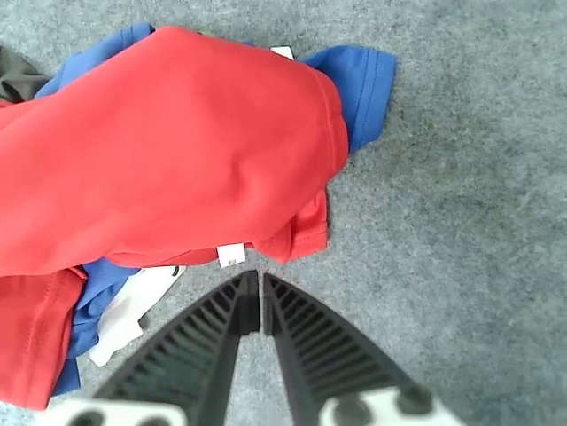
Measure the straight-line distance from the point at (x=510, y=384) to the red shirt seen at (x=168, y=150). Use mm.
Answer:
Around 250 millimeters
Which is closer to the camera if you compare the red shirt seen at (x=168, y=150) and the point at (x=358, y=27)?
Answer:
The red shirt seen at (x=168, y=150)
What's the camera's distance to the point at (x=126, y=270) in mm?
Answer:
Around 222 millimeters
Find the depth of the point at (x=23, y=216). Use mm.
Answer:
Around 168 millimeters
